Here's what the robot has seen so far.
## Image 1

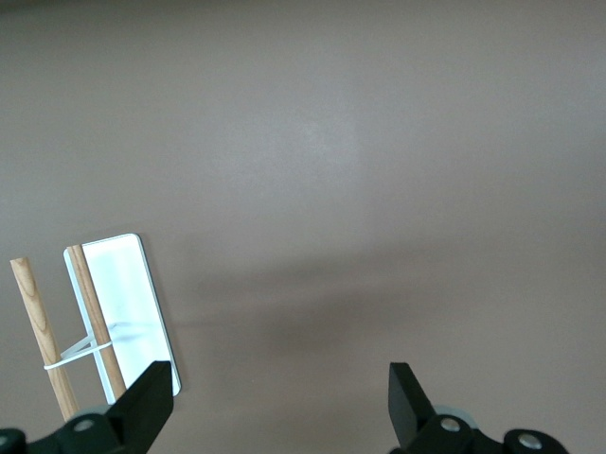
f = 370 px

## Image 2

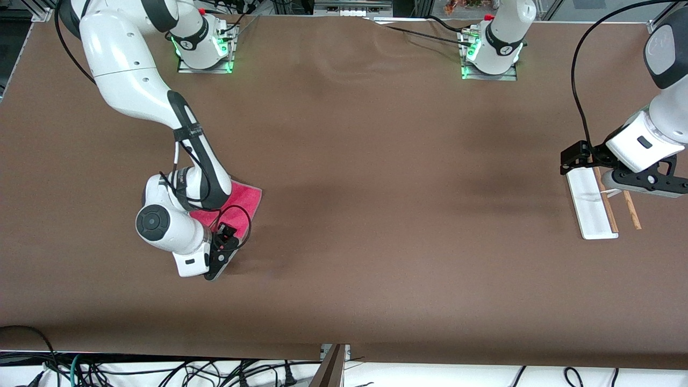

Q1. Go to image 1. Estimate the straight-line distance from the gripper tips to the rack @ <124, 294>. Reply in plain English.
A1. The Euclidean distance from the gripper fingertips to the rack @ <124, 294> is 42.9 centimeters.

